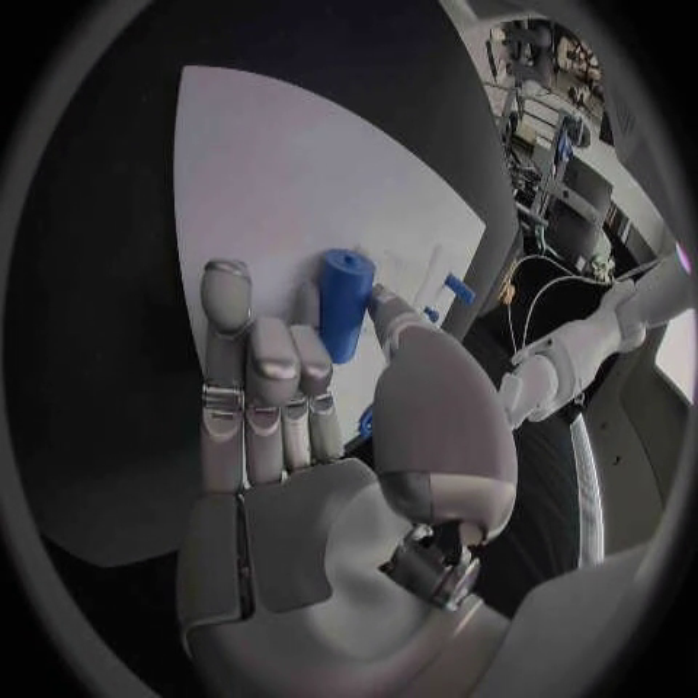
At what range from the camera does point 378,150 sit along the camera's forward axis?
0.099 meters

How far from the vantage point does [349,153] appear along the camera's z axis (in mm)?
91

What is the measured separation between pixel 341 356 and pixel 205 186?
117 mm

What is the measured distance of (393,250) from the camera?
156mm

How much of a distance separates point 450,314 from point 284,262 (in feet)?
1.208

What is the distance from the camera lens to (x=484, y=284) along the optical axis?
46.3 centimetres

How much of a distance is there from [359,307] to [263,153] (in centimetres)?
8.7

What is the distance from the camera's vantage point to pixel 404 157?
0.366 ft

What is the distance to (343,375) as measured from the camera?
212 mm

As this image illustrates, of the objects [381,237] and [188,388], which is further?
[381,237]

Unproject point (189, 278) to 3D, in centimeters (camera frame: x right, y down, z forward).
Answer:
(-7.7, -2.8, 7.7)

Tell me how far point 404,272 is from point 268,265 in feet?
0.435

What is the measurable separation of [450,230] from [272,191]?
0.200 metres

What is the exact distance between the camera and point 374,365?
24.9cm

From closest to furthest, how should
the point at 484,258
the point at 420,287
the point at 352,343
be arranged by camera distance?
the point at 352,343 < the point at 420,287 < the point at 484,258

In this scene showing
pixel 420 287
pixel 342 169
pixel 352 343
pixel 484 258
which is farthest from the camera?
pixel 484 258

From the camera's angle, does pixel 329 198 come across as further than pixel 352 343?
No

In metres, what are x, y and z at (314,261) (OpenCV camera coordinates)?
(-0.018, -0.044, 0.119)

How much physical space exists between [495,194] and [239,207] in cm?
36.7

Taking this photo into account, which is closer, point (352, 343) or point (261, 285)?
point (261, 285)

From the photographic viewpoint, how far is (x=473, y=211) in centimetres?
21.0

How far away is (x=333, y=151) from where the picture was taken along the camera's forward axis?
8.6cm

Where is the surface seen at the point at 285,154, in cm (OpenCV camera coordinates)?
(-2.8, -7.5, 7.5)
